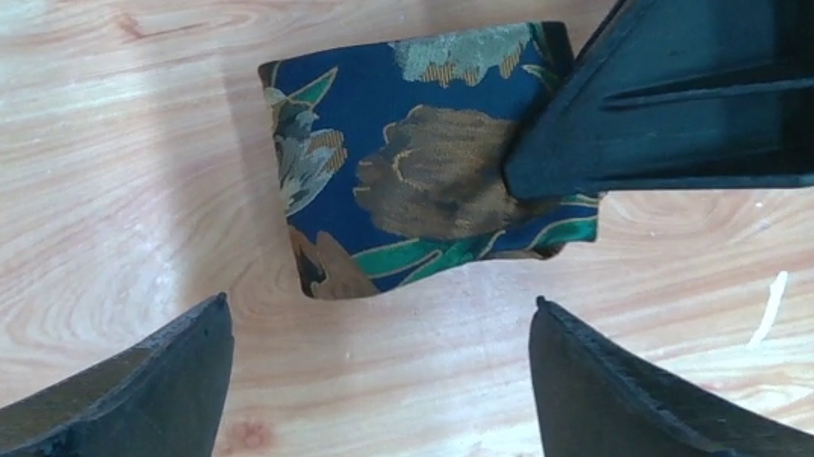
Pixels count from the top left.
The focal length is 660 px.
How far is the fabric @ (400, 112) from the end of the gripper fingers?
Options: 2.7 cm | 5.5 cm
Answer:
5.5 cm
